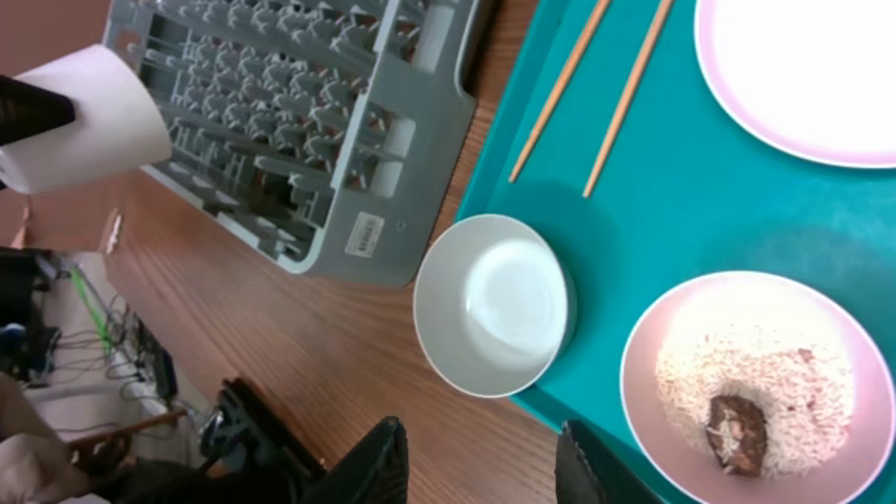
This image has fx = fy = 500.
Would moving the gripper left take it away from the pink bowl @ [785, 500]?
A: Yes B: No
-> A
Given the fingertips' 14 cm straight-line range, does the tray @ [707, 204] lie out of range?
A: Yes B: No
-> A
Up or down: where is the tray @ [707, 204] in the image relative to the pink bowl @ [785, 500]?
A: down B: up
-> B
